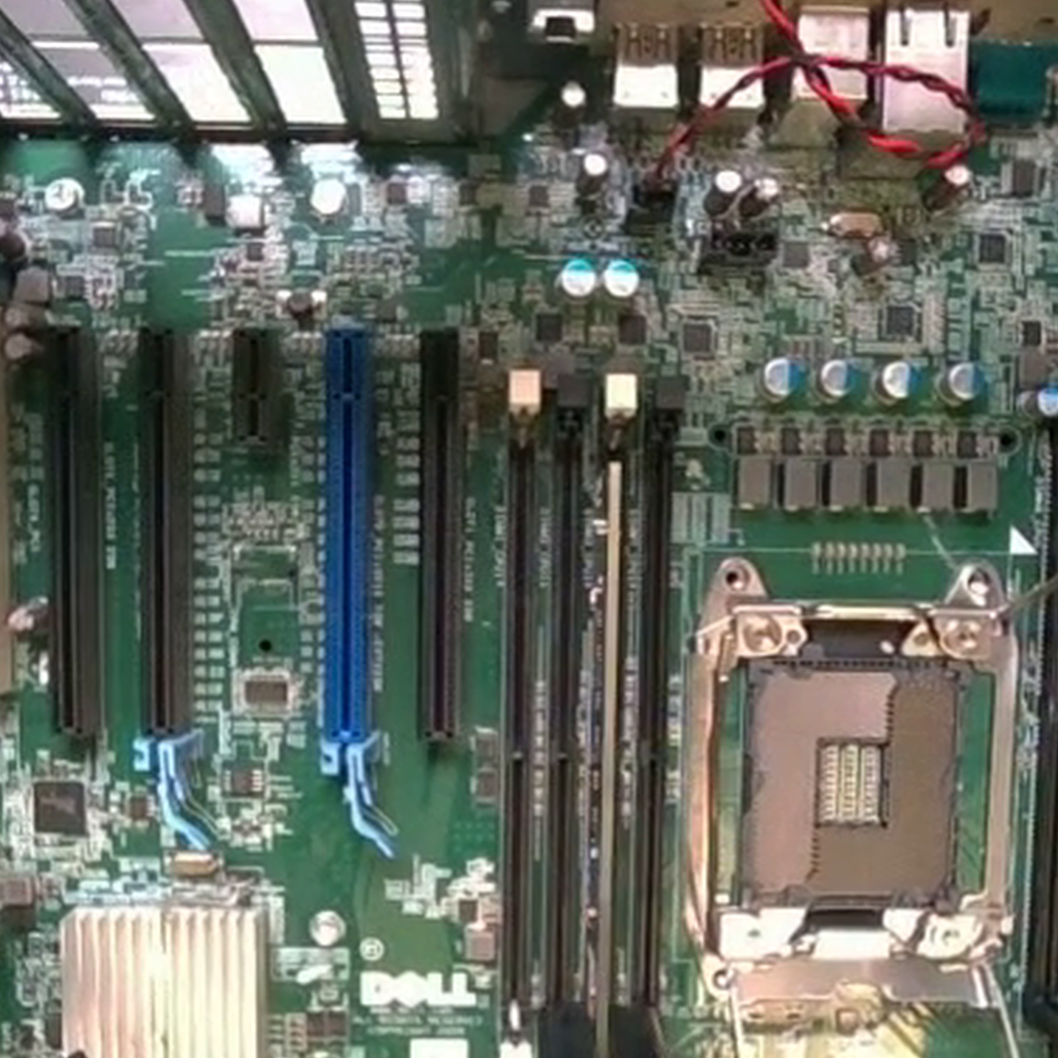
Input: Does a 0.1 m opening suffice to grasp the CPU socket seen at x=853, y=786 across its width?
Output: yes
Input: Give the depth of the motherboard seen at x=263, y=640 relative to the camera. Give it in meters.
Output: 0.252 m
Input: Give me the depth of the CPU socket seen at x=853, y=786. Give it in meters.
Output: 0.257 m
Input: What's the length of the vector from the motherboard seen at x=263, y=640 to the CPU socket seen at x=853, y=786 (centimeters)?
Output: 14.0 cm
